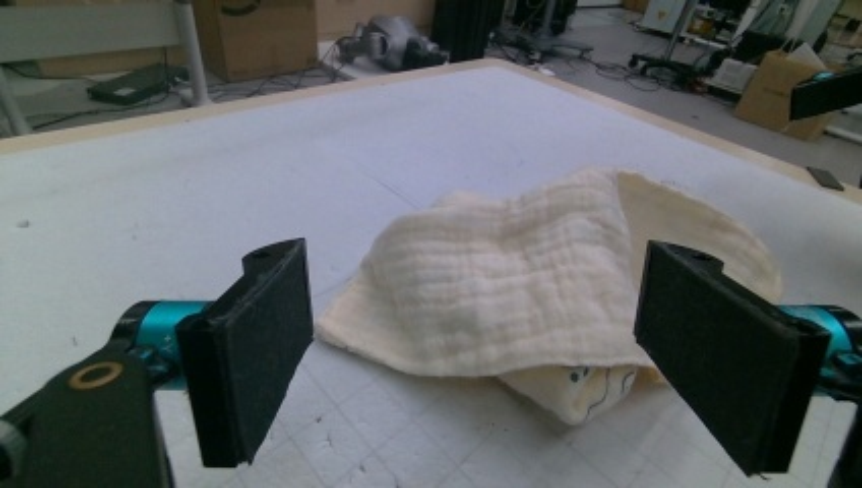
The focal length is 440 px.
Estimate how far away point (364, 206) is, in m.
0.28
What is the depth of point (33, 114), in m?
1.67
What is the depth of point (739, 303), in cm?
7.1
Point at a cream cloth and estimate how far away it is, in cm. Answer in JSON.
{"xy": [495, 283], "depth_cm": 17.8}
